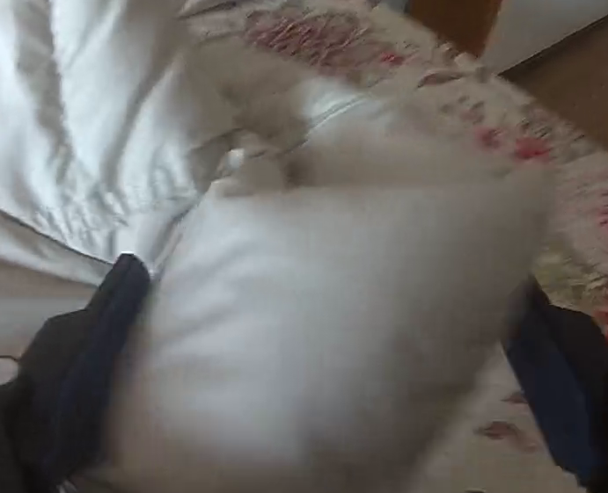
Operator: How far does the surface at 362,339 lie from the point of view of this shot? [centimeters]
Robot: 9.0 cm, roughly.
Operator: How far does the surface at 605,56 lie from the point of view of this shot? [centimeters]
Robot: 249.8 cm, roughly.
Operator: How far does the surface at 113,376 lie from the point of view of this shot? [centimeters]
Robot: 9.1 cm, roughly.
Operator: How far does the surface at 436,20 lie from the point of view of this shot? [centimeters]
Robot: 158.7 cm, roughly.
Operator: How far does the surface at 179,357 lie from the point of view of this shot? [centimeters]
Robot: 9.3 cm, roughly.
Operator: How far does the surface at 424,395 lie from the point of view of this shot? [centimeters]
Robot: 9.4 cm, roughly.
